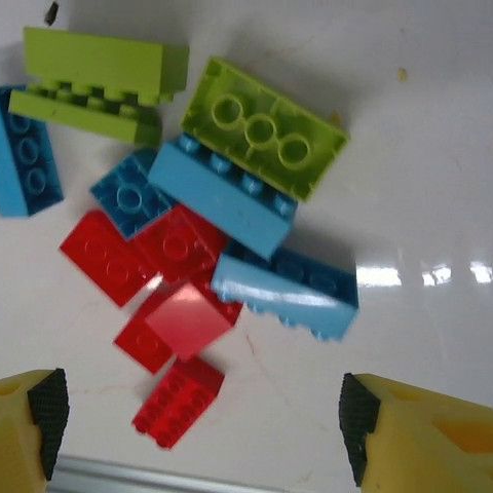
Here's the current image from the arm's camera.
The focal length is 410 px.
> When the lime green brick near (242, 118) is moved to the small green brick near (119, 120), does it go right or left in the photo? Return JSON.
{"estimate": "left"}
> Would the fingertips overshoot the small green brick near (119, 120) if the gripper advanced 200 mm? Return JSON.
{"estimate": true}
